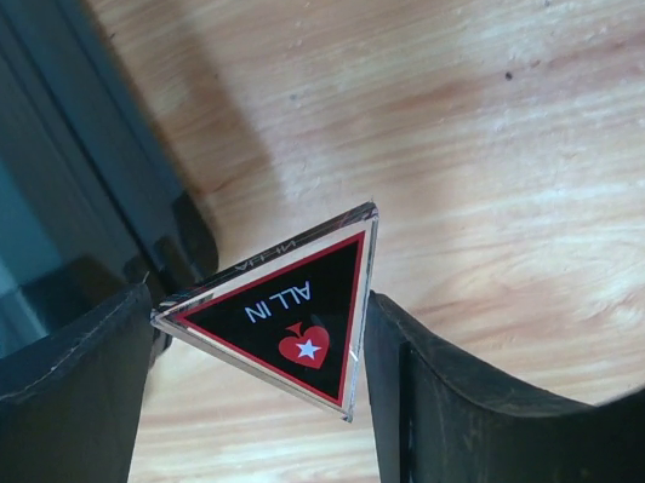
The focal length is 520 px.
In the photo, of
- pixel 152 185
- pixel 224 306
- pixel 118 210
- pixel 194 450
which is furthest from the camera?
pixel 194 450

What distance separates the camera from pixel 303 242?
0.453 ft

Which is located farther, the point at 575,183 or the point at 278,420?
the point at 278,420

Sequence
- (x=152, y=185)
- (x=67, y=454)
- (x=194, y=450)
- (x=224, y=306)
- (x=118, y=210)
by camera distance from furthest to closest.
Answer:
(x=194, y=450)
(x=152, y=185)
(x=118, y=210)
(x=224, y=306)
(x=67, y=454)

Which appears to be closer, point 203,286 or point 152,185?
point 203,286

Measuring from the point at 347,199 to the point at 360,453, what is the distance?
0.468ft

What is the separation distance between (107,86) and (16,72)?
0.047 metres

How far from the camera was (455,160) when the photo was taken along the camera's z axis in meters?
0.215

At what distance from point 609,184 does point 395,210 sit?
0.266ft

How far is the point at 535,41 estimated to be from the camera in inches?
7.64

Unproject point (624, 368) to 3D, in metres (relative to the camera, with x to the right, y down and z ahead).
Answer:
(0.129, 0.054, 0.233)

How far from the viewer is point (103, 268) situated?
0.171 m

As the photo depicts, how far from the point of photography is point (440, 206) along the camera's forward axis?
0.224 metres

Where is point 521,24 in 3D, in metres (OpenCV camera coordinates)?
(0.072, -0.079, 0.193)

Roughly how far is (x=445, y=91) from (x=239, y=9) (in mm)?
90

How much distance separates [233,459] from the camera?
0.306 metres

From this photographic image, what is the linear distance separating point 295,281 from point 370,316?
22 mm

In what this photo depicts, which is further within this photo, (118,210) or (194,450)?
(194,450)

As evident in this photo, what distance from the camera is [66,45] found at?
0.200 m

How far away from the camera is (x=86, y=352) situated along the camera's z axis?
3.69 inches

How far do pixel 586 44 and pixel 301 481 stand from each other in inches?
10.16

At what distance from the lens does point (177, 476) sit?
0.323 metres

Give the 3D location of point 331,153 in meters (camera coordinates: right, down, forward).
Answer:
(0.003, -0.038, 0.225)
